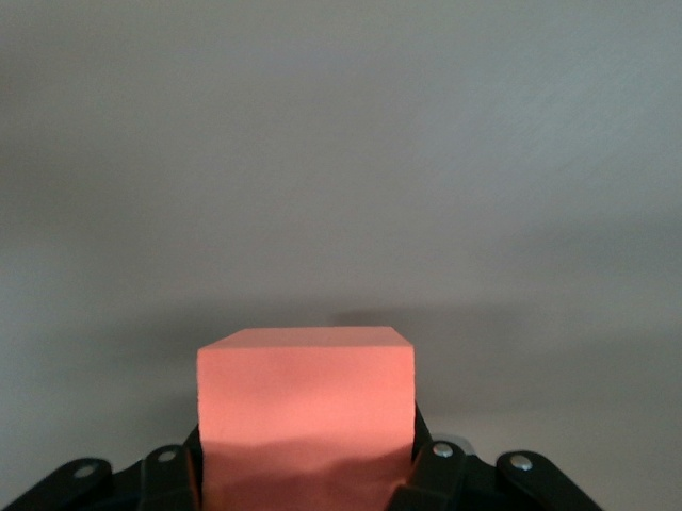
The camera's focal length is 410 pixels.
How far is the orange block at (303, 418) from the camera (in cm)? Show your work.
True size ≈ 6.0 cm
Endpoints: (199, 418), (413, 418)
Apparent size = 413 - 199 = 214 px
Distance = focal length × true size / apparent size = 410 × 6.0 / 214 = 11.5 cm
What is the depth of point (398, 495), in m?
0.088
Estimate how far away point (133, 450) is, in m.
0.244
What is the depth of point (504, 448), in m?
0.212
